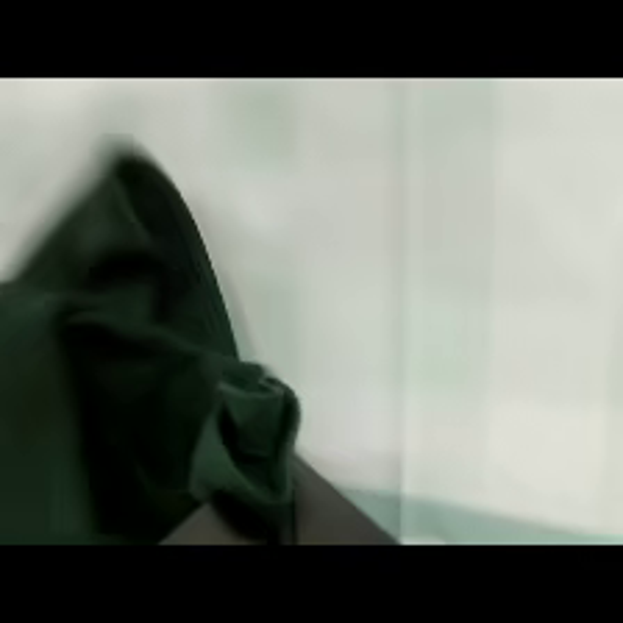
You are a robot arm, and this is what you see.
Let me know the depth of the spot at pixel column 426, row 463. Around 24.5 centimeters.
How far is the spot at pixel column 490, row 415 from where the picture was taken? Around 22.9 centimeters.
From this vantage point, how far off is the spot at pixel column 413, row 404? Around 24.5 centimeters.
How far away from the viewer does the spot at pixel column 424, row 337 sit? Around 23.8 centimeters.
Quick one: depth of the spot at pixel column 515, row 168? Around 20.7 centimeters.
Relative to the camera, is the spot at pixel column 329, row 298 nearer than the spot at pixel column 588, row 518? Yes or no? No.
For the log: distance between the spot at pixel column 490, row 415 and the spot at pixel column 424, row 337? Around 3.7 centimeters.
